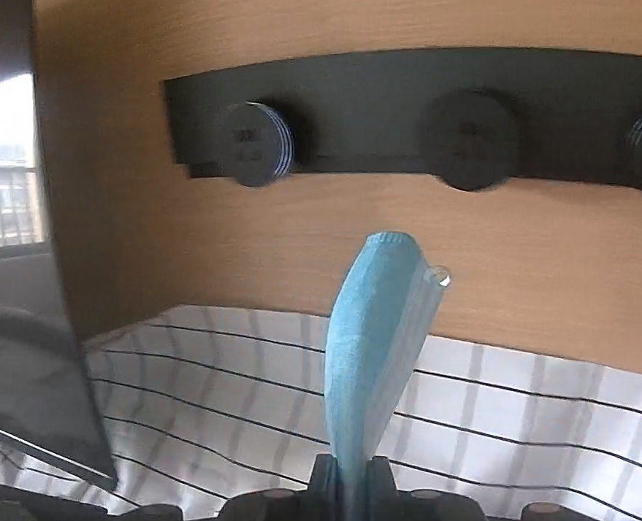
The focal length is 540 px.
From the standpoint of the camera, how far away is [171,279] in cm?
47.6

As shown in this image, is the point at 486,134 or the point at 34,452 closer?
the point at 486,134

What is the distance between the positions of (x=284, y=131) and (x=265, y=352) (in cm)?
20.0

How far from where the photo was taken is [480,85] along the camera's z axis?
30.5cm

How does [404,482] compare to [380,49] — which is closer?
[380,49]

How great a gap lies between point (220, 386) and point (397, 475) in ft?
0.580

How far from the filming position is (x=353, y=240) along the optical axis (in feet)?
1.306

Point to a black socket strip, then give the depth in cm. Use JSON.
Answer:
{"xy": [488, 133], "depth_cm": 29.8}

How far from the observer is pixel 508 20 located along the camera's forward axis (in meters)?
0.292

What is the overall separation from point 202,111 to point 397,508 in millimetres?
356

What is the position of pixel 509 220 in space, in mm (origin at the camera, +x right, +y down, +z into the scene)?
(123, -28, 346)

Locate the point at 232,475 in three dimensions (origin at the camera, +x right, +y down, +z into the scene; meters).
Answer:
(-0.077, 0.182, 0.441)

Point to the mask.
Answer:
[371, 343]

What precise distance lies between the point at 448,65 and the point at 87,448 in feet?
1.249

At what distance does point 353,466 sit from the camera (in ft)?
0.343

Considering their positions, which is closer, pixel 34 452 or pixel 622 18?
pixel 622 18

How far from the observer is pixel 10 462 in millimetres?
515

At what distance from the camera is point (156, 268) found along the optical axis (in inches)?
18.85

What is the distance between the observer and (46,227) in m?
0.343
